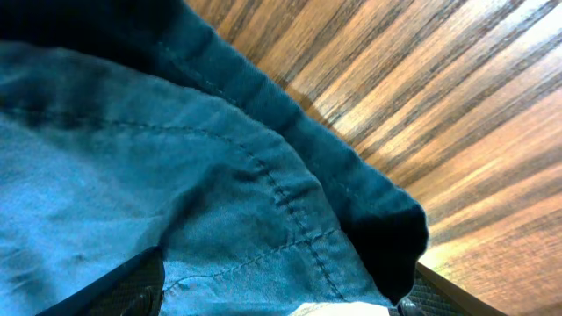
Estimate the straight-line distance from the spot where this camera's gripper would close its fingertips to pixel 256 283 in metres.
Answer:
0.01

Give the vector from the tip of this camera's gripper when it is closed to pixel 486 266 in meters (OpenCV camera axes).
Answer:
(0.078, 0.006, 0.010)

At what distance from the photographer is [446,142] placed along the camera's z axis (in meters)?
0.07

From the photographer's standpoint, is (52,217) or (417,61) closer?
(417,61)

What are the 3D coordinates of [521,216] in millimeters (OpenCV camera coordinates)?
(76, 19, 88)

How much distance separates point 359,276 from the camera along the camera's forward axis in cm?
8.5

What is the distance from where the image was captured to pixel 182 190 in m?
0.09

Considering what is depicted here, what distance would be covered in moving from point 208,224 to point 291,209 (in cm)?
2.8

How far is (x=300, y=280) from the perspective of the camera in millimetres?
93

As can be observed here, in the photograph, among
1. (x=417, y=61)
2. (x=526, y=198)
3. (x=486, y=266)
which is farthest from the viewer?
(x=486, y=266)

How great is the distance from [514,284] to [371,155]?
90mm

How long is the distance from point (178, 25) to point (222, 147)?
0.03 meters

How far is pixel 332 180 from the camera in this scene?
8.1 centimetres

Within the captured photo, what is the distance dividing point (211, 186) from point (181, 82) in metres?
0.03

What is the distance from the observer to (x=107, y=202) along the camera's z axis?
0.09 metres

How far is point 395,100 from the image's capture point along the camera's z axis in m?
0.07

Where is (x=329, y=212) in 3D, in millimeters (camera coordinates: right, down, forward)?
(15, 16, 81)

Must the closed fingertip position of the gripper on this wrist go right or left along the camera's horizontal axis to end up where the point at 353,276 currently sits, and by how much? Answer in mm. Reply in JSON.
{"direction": "right", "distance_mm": 23}

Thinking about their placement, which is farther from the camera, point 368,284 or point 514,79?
point 368,284

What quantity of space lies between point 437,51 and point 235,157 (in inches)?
2.09

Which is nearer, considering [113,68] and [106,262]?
[113,68]

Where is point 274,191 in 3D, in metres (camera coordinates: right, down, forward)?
(-0.001, 0.010, 0.079)

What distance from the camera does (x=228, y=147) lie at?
0.07 meters

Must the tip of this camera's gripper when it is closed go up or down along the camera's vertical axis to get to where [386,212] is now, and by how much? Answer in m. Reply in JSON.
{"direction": "up", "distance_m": 0.018}

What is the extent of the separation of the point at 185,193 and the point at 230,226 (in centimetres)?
1.7

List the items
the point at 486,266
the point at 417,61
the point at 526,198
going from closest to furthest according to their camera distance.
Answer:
1. the point at 417,61
2. the point at 526,198
3. the point at 486,266

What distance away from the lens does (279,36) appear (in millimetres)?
61
